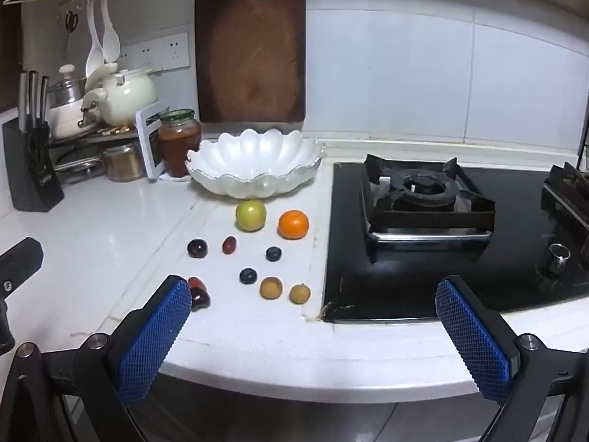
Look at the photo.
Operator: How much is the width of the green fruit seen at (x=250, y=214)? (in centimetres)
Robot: I'd say 4.7 cm.
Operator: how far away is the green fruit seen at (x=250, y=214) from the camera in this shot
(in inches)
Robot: The green fruit seen at (x=250, y=214) sits about 17.3 in away.
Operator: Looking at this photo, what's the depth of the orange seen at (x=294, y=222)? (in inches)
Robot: That's 16.8 in.
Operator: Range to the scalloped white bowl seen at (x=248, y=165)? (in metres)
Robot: 0.678 m, roughly.
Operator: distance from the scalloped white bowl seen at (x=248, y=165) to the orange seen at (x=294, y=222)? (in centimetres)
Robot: I get 29.6 cm.
